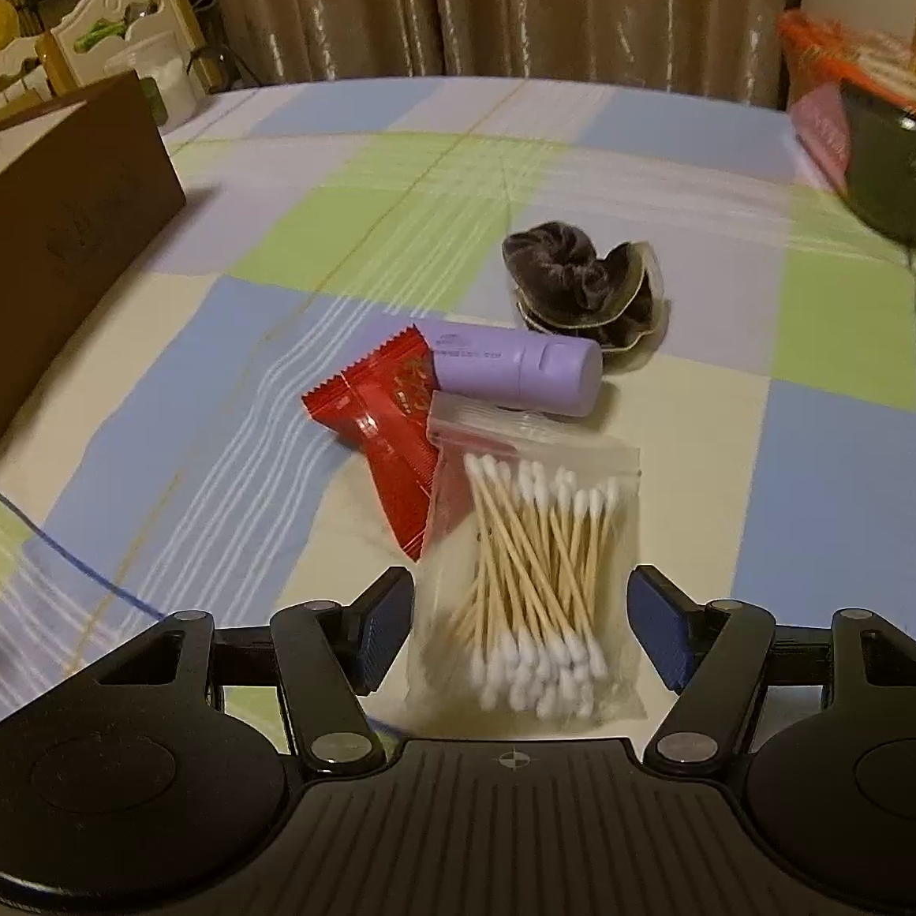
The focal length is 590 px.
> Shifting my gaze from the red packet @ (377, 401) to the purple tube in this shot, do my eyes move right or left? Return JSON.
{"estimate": "right"}
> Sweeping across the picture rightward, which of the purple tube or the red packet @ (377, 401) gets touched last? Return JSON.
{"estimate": "the purple tube"}
